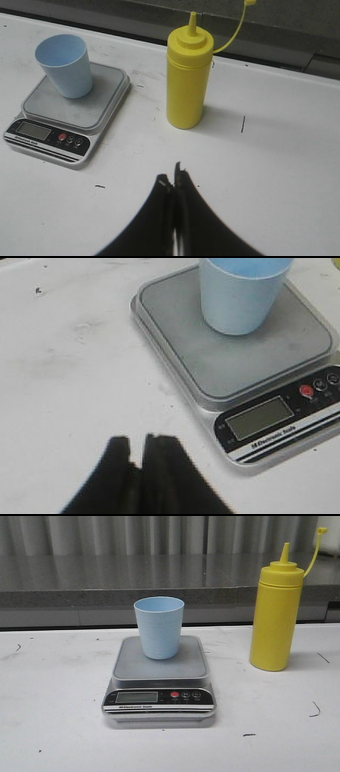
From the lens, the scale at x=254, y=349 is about 45.8 centimetres away.
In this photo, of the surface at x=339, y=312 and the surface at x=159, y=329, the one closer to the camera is the surface at x=159, y=329.
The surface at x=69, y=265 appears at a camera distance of 55.7 centimetres.
